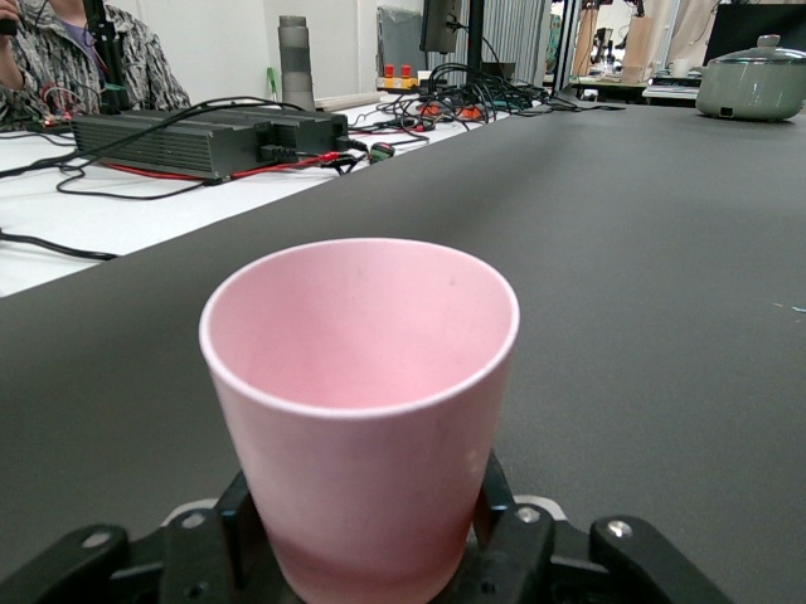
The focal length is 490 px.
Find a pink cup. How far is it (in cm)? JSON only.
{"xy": [357, 352], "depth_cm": 14.9}
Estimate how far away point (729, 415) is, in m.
0.207
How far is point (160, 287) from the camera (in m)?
0.312
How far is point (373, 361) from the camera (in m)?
0.151
